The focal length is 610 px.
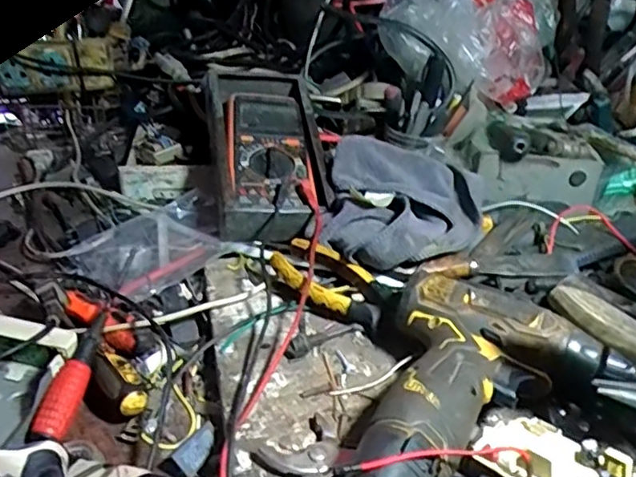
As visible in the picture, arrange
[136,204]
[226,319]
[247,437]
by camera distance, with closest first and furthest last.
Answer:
[247,437]
[226,319]
[136,204]

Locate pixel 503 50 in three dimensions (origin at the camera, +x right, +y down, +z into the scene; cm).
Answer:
(20.2, -20.6, 67.1)

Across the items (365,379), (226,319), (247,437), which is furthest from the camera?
(226,319)

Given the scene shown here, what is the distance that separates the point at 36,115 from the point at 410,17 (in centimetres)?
43.0

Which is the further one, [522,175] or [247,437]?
[522,175]

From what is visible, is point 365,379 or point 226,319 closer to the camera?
point 365,379

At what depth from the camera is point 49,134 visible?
684mm

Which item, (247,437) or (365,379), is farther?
(365,379)

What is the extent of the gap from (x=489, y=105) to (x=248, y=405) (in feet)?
1.58

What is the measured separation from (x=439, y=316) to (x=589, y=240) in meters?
0.22

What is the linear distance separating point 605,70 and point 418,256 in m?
0.46

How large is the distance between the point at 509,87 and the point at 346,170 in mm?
242

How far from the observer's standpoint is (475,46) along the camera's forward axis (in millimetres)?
652

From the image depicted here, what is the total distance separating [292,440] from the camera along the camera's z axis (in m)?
0.39

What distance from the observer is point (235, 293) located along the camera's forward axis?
0.51m

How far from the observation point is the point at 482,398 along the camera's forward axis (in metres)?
0.38

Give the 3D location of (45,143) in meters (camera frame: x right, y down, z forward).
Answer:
(-0.308, -0.107, 0.695)

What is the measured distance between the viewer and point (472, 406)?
374 mm

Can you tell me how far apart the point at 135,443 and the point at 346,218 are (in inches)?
9.40

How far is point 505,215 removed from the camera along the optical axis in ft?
1.97

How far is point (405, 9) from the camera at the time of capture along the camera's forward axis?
67.7 cm

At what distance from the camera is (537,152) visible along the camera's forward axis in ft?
2.08

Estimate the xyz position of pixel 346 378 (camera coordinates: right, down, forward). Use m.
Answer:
(0.021, 0.100, 0.440)
